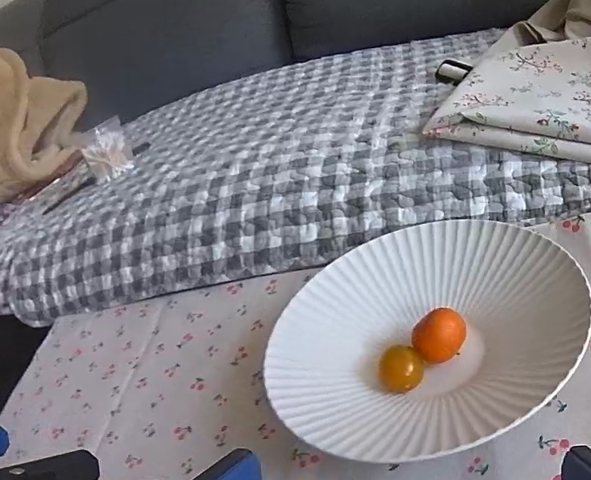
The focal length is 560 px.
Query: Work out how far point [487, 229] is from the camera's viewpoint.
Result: around 39.9cm
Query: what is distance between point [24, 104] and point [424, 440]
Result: around 110.2cm
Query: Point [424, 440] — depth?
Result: around 27.9cm
